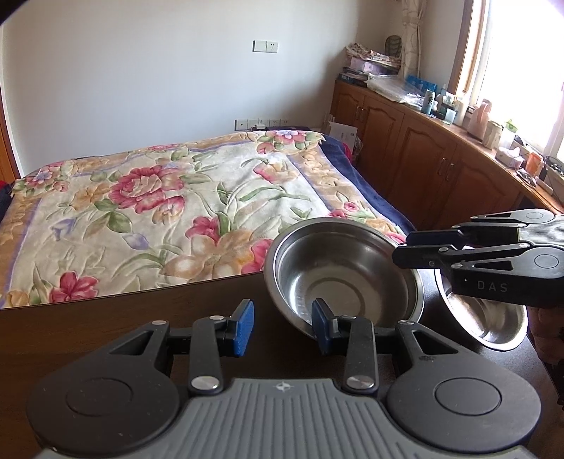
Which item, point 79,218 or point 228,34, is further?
point 228,34

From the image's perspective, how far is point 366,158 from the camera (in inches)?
65.86

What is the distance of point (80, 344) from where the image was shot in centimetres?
16.1

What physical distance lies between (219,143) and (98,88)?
1.102 m

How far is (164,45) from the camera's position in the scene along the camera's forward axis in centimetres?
116.5

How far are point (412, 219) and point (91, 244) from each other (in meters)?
1.512

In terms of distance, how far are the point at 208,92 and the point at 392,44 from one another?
1.473m

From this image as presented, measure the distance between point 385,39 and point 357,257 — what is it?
2.297 meters

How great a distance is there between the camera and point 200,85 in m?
1.462

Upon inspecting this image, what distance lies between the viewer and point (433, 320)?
22.4 cm

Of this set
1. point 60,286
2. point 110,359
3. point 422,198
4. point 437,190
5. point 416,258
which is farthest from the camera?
point 422,198

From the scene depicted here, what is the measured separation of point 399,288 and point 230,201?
25.86 inches

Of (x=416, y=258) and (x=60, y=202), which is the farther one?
(x=60, y=202)

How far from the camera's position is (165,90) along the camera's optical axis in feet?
4.544

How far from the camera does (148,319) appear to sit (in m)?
0.193

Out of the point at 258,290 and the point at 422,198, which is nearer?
the point at 258,290

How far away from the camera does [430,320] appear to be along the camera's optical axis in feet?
0.737

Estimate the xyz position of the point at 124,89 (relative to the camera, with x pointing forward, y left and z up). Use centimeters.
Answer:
(125.0, 103.9, 101.6)

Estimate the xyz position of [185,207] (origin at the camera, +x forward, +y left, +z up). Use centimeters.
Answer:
(73.4, 29.1, 11.3)

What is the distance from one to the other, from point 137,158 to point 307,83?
1.396 meters

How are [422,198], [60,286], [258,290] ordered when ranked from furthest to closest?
[422,198] → [60,286] → [258,290]

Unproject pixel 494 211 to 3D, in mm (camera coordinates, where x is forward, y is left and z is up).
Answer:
(891, -933, 156)

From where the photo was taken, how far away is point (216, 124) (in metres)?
1.702
